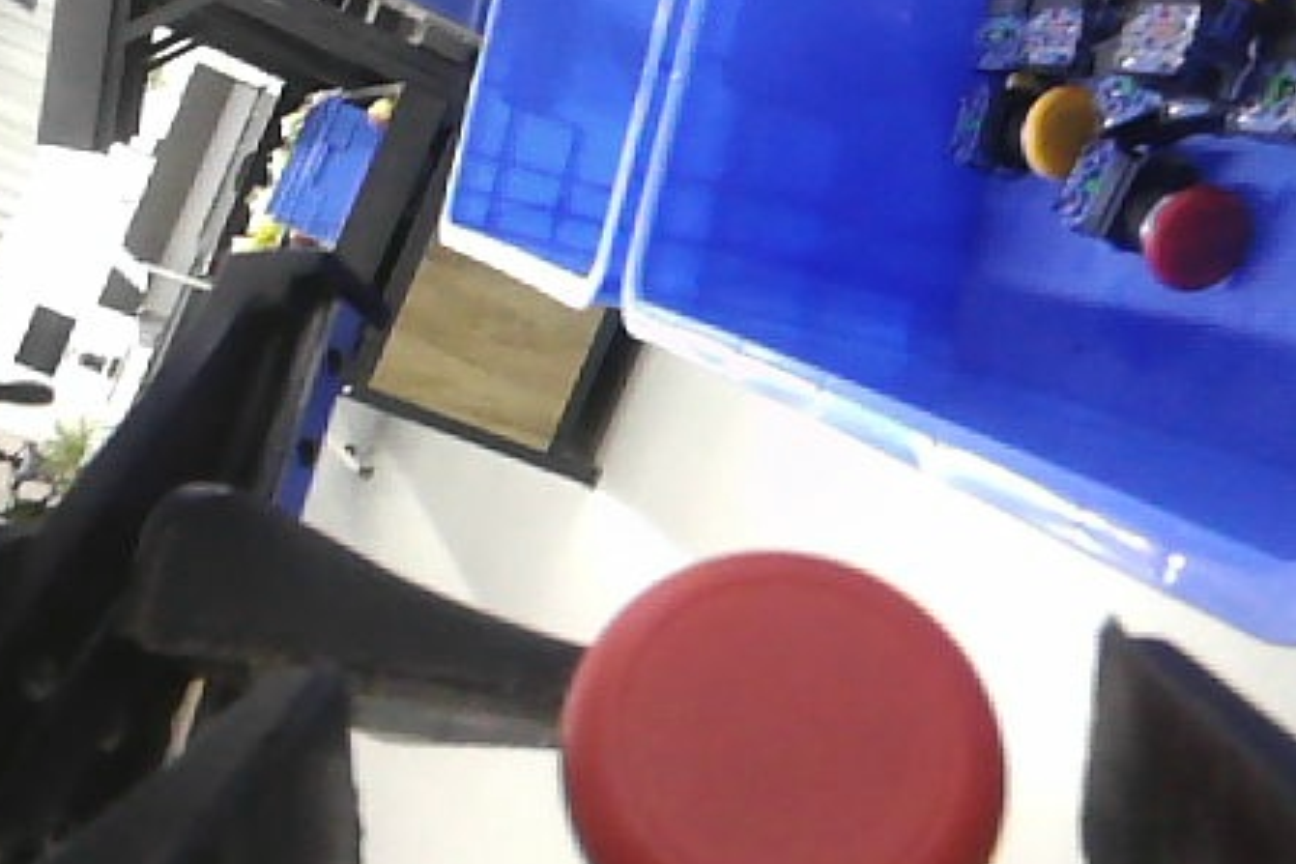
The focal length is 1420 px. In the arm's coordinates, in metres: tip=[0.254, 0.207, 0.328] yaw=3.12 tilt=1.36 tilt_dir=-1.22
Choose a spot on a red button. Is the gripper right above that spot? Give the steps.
Red button: pixel (787, 775)
Going straight down, the gripper lands at: (834, 786)
Offset right in the image ≈ -0.003 m
Offset up in the image ≈ 0.002 m
Image right, in the arm's axes = (cos(yaw), sin(yaw)) = (cos(3.12), sin(3.12)) = (-1.000, 0.022)
Image up, in the arm's axes = (-sin(yaw), cos(yaw)) = (-0.022, -1.000)
Move = offset right × image right + offset up × image up = -0.003 × (-1.000, 0.022) + 0.002 × (-0.022, -1.000) = (0.003, -0.002) m
Target = tip + move = (0.254, 0.207) + (0.003, -0.002) = (0.257, 0.205) m
Distance to move = √(0.003² + (-0.002)²) = 0.004 m
Lined up (within 0.02 m)? 0.004 < 0.02, so yes
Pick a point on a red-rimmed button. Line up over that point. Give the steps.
Red-rimmed button: pixel (1198, 233)
Going straight down, the gripper lands at: (834, 786)
Offset right in the image ≈ -0.094 m (measured in the arm's xy plane; from this camera angle, the point appears right of the landing spot)
Offset up in the image ≈ 0.310 m
Image right, in the arm's axes = (cos(yaw), sin(yaw)) = (cos(3.12), sin(3.12)) = (-1.000, 0.022)
Image up, in the arm's axes = (-sin(yaw), cos(yaw)) = (-0.022, -1.000)
Move = offset right × image right + offset up × image up = -0.094 × (-1.000, 0.022) + 0.310 × (-0.022, -1.000) = (0.087, -0.312) m
Target = tip + move = (0.254, 0.207) + (0.087, -0.312) = (0.341, -0.105) m
Distance to move = √(0.087² + (-0.312)²) = 0.324 m
Lined up to begin with (within 0.02 m)? 0.324 ≥ 0.02, so no
